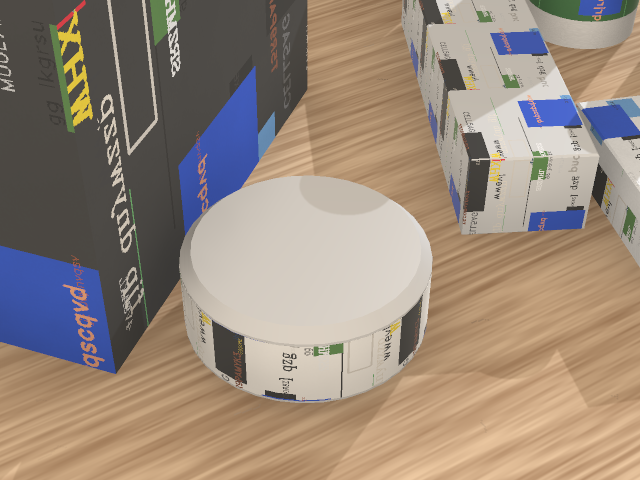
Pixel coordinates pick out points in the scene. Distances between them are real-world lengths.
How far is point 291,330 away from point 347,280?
2.8cm

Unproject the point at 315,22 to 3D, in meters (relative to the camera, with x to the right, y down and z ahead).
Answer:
(-0.002, -0.110, 0.548)

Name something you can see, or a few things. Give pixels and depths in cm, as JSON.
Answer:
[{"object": "can", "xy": [305, 288], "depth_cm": 34.6}]

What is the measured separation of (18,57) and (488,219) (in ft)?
0.646

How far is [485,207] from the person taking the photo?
0.412 metres

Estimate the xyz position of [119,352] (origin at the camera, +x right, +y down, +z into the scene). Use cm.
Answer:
(-6.7, 3.8, 36.2)

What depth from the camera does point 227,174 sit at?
0.423 meters

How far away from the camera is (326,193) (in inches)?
15.11

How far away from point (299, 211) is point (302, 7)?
12.7 centimetres

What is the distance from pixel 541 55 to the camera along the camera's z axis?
45.4 cm

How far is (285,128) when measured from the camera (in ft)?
1.562

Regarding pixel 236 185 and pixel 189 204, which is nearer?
pixel 189 204

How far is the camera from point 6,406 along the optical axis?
35.4cm

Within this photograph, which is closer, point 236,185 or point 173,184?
point 173,184

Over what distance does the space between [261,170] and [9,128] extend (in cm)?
15.8

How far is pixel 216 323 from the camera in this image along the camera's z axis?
34.1 cm

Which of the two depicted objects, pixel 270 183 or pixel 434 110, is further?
pixel 434 110

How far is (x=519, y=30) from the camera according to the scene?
47.0 centimetres
